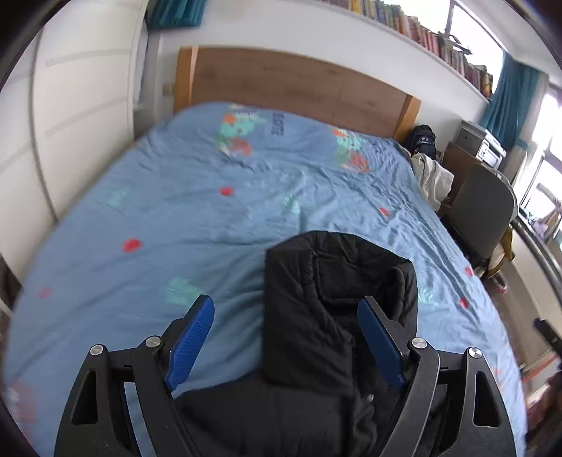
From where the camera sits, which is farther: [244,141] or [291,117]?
[291,117]

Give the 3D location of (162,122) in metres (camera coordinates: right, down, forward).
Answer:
(-0.632, -0.608, 0.868)

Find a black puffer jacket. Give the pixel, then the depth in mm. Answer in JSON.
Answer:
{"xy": [316, 334], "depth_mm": 280}

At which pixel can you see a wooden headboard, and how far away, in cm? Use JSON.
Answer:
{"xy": [292, 84], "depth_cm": 102.4}

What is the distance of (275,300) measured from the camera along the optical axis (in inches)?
12.23

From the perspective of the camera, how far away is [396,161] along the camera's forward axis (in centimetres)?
101.9

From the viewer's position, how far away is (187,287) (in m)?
0.352

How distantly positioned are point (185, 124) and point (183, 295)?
33.81 inches

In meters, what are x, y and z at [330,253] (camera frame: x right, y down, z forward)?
(0.087, 0.026, 0.405)

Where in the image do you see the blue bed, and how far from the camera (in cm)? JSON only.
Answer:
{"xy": [211, 211], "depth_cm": 52.0}

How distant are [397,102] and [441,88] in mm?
447

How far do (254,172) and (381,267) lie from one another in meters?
0.523

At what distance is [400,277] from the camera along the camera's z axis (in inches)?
12.84

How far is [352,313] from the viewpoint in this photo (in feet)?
1.042

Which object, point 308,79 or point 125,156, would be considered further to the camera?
point 308,79

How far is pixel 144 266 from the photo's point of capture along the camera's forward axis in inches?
14.10

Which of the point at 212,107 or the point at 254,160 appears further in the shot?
the point at 212,107

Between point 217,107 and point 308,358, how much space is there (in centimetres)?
116.8

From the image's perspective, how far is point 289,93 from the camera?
105.9 centimetres

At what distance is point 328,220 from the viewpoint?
0.593 metres
